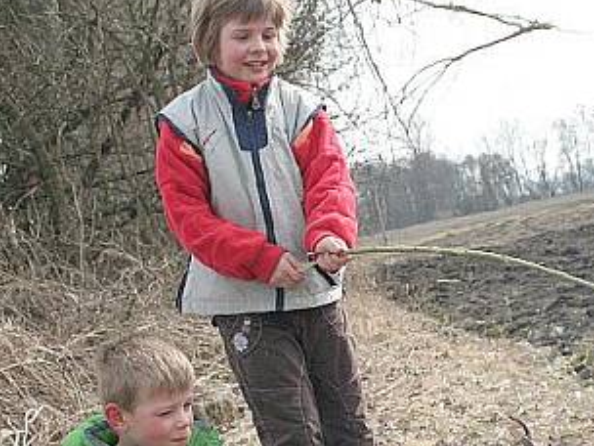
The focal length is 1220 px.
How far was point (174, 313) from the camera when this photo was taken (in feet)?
32.0

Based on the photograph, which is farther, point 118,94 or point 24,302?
point 118,94

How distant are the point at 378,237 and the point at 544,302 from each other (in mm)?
5480

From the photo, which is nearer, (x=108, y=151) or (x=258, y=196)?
(x=258, y=196)

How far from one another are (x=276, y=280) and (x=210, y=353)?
5.36 meters

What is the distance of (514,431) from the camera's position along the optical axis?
619cm

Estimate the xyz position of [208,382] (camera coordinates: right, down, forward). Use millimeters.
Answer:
(-601, 1091, 8446)

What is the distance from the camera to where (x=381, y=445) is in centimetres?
643

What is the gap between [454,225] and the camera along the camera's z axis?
164ft

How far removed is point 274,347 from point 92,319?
517 cm

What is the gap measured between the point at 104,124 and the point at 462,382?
441 centimetres

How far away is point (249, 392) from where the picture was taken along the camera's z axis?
3938 millimetres

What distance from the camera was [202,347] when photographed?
917 cm

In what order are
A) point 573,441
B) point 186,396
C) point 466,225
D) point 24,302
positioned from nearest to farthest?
1. point 186,396
2. point 573,441
3. point 24,302
4. point 466,225

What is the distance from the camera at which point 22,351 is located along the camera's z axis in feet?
24.2

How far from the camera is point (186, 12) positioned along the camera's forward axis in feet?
34.8

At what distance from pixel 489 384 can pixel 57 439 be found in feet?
8.98

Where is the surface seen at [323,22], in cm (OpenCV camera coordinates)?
(25, -184, 1143)

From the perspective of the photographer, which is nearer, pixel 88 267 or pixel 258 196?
pixel 258 196

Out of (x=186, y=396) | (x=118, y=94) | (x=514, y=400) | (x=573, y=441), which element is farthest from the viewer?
(x=118, y=94)

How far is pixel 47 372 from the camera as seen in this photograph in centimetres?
723

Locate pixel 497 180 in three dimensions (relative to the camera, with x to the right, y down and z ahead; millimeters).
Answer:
(12377, -2609, 75116)

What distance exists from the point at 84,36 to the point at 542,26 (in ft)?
13.6
